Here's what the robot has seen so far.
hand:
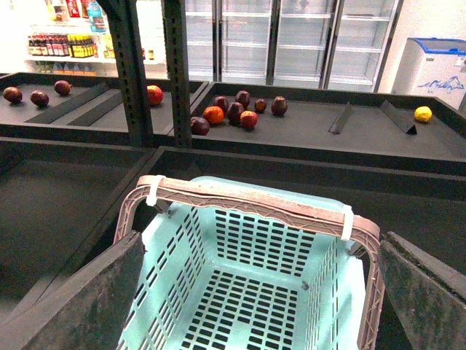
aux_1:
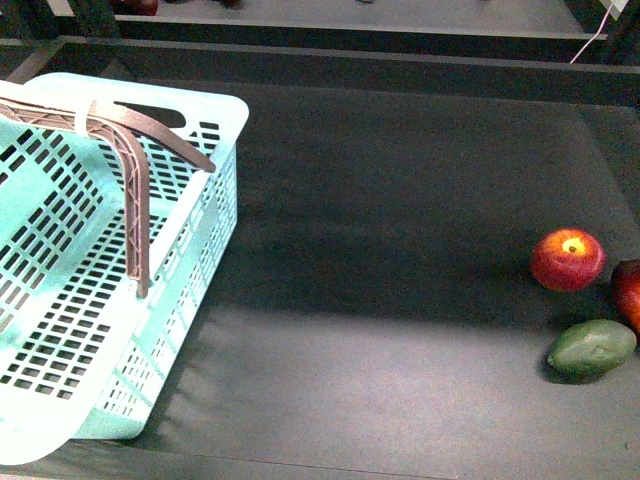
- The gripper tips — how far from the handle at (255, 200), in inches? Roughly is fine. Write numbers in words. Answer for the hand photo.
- Eight inches.
